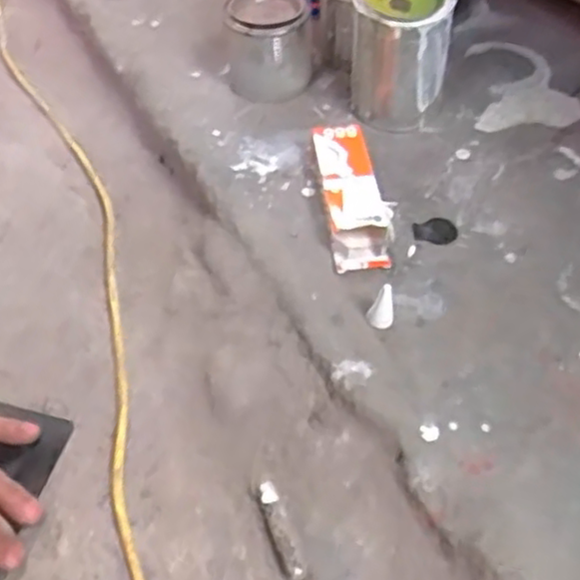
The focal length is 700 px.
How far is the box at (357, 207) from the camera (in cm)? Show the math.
Edges: (341, 125), (367, 270)
Real size ≈ 10.7 cm
Size in pixels = √((367 - 341)² + (270 - 125)²) = 147 px
Depth = focal length × real size / size in pixels = 700 × 10.7 / 147 = 51.0 cm
